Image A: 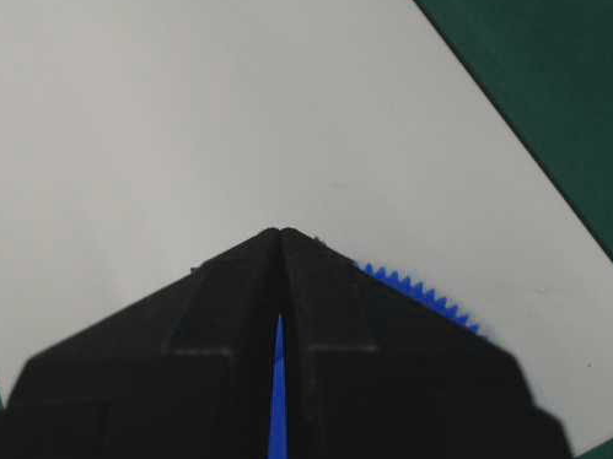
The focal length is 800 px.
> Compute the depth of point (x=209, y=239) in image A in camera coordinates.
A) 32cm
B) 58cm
A)
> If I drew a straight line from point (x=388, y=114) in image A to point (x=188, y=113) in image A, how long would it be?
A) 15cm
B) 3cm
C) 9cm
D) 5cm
C)
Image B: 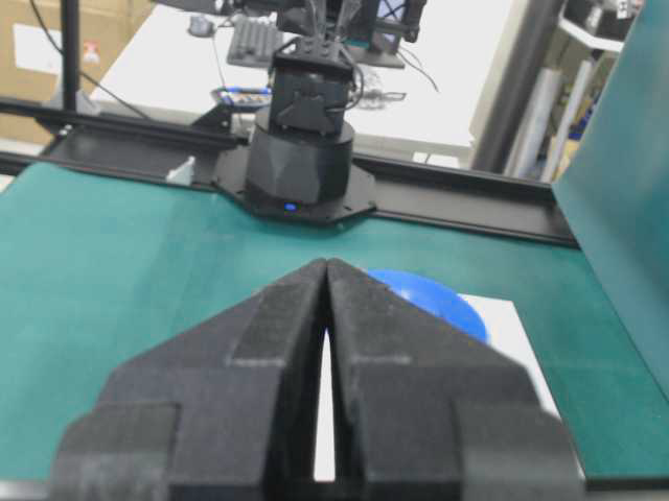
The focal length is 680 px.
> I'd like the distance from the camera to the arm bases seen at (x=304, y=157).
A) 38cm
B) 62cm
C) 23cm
B)
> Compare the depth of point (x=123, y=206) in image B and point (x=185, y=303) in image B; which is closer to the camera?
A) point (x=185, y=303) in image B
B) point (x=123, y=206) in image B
A)
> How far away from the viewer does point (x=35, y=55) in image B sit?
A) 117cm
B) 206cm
B)
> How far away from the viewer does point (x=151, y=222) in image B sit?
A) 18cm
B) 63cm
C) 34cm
B)
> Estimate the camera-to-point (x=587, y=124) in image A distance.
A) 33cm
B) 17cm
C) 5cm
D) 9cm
A)
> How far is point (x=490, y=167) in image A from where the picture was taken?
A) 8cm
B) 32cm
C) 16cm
B)
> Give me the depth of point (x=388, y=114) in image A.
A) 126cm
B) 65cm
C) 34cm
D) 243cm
C)
